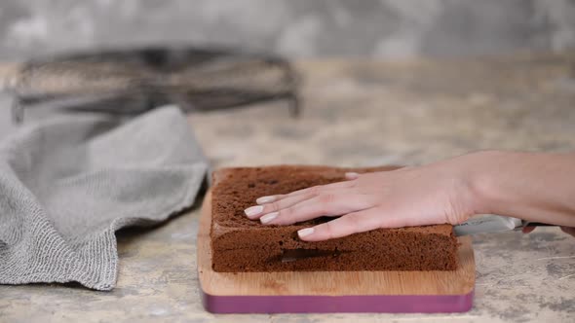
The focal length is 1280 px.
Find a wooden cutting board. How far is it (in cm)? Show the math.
Position in the image: (333, 286)
Edges: (201, 280), (472, 294)
Size in the image = sqrt((472 - 201)^2 + (294 - 280)^2) = 271 px
Physical size: about 21.0 cm
Distance from the camera = focal length * physical size / size in the image = 1280 * 21.0 / 271 = 99.2 cm
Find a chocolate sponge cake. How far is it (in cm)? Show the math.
Position in the image: (304, 255)
Edges: (212, 212), (456, 257)
Size in the image = sqrt((456 - 212)^2 + (257 - 212)^2) = 248 px
Physical size: about 19.7 cm
Distance from the camera = focal length * physical size / size in the image = 1280 * 19.7 / 248 = 101.7 cm
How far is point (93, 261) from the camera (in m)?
1.061
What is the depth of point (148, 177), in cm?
123.8
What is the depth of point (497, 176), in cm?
100.8
